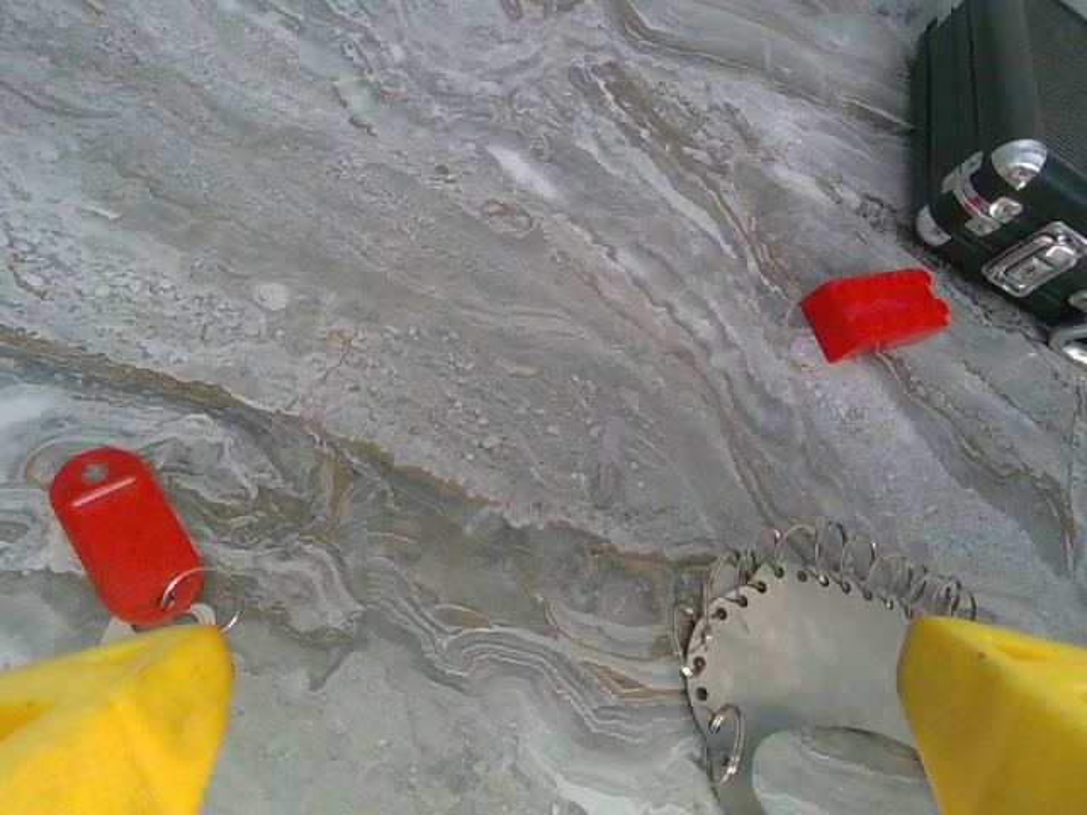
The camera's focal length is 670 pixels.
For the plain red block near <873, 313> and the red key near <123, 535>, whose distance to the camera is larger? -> The plain red block.
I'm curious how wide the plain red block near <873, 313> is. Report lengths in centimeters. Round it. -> Probably around 3 cm.
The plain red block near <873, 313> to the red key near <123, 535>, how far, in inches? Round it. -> About 11 in apart.
